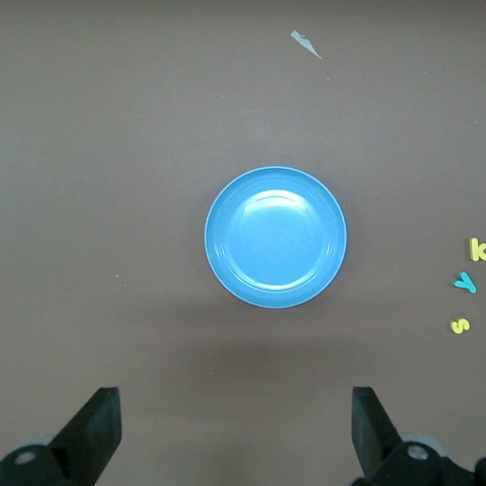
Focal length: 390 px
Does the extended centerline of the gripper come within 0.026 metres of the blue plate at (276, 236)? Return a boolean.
false
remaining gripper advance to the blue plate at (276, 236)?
40.5 centimetres
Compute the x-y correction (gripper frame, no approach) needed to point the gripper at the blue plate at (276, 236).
3.0 centimetres right; 4.3 centimetres up
